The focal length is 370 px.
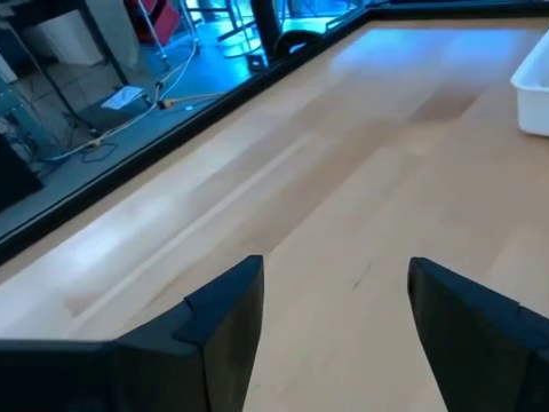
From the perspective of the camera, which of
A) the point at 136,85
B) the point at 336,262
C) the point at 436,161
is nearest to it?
the point at 336,262

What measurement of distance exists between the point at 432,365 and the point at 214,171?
1.175 feet

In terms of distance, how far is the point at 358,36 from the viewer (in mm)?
651

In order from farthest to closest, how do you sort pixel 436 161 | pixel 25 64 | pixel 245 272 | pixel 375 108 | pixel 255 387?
pixel 25 64, pixel 375 108, pixel 436 161, pixel 255 387, pixel 245 272

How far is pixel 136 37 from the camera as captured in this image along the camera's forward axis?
3.758 m

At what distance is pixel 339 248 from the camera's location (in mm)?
279

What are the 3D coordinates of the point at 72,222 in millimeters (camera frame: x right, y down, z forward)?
(-223, 18, 417)

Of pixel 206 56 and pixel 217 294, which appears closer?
pixel 217 294

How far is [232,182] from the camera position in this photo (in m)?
0.392

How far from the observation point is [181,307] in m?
0.075

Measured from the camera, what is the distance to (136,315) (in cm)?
28.5

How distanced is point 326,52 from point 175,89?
2.979 metres

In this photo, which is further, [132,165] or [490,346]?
[132,165]

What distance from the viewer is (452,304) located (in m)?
0.078

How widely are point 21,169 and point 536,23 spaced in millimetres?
2752

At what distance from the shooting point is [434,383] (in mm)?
189

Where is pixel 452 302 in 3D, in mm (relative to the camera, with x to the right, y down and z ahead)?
(38, 21, 78)

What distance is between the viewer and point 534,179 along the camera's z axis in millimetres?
279

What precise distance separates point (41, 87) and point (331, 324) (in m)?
3.322

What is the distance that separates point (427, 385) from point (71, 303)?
0.917 ft

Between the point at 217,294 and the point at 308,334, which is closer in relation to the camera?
the point at 217,294

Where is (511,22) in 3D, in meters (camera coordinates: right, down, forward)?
(0.348, -0.269, 0.524)

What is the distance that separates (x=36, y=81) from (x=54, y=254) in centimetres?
306.1
